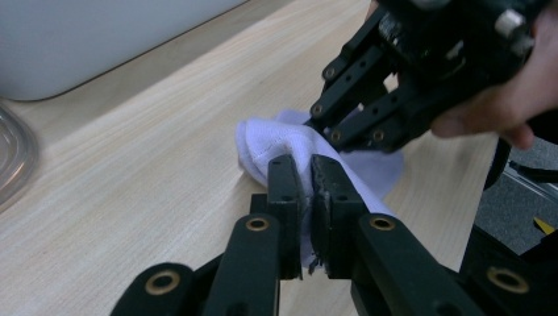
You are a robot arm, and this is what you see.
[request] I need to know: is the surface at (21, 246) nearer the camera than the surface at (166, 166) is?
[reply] Yes
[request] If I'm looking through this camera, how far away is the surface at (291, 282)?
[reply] 155 millimetres
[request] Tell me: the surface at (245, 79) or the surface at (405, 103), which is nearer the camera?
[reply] The surface at (405, 103)
